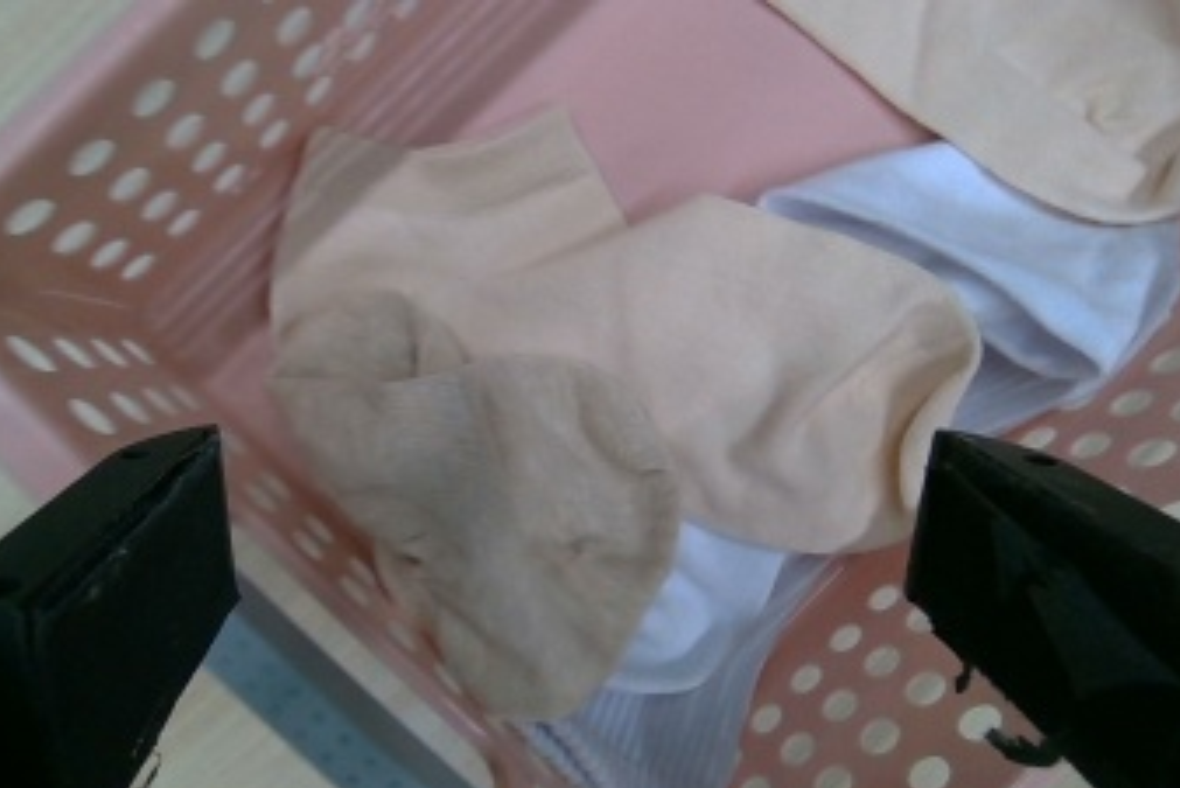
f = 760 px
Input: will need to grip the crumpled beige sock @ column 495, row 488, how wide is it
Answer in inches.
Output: 3.0
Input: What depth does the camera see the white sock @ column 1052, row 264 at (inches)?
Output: 7.6
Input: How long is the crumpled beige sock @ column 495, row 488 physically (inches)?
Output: 4.3
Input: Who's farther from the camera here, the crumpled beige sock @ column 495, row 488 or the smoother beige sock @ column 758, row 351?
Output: smoother beige sock
